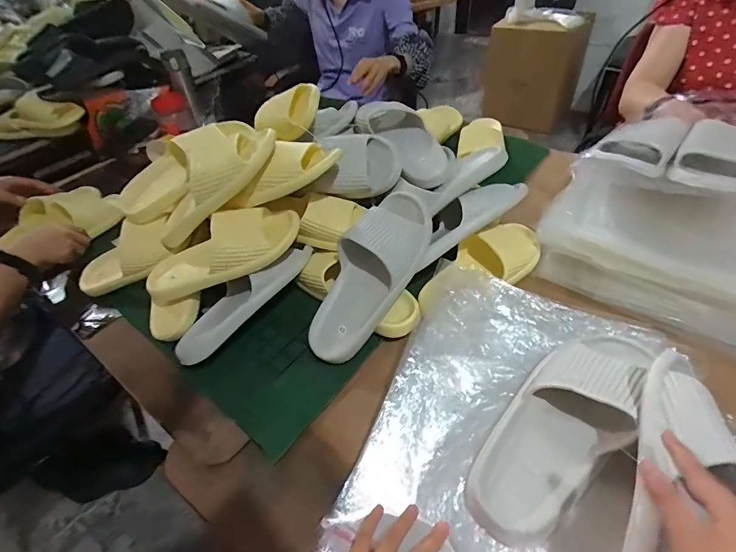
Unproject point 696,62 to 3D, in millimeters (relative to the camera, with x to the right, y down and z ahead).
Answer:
(657, -427, 781)

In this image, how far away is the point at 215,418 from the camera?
518 millimetres

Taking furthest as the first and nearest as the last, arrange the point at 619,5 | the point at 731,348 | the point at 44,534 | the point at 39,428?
the point at 619,5 > the point at 44,534 > the point at 39,428 > the point at 731,348

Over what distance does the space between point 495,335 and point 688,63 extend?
74.5cm

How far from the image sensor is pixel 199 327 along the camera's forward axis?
0.585 m

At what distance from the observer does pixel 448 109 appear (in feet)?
2.966

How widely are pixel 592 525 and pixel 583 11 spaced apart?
89.40 inches

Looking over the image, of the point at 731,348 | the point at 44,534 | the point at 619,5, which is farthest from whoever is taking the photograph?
the point at 619,5

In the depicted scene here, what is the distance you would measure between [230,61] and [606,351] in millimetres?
1243

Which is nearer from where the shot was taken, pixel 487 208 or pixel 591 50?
pixel 487 208

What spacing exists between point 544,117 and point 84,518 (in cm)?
244.9

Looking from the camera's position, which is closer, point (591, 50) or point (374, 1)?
point (374, 1)

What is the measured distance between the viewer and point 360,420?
51.0 cm

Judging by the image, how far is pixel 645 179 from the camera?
601 mm

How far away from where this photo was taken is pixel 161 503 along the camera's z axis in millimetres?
1036

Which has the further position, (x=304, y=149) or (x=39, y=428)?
(x=39, y=428)

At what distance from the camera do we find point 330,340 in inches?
21.50

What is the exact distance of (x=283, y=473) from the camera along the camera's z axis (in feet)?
1.542

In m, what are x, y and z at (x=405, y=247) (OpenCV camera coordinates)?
(0.053, -0.040, 0.553)

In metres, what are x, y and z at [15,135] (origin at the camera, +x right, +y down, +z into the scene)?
(-0.886, -0.354, 0.985)

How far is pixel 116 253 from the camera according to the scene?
2.282 feet

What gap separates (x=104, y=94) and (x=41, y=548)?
3.725 ft

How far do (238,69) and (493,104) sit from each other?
140.7 centimetres
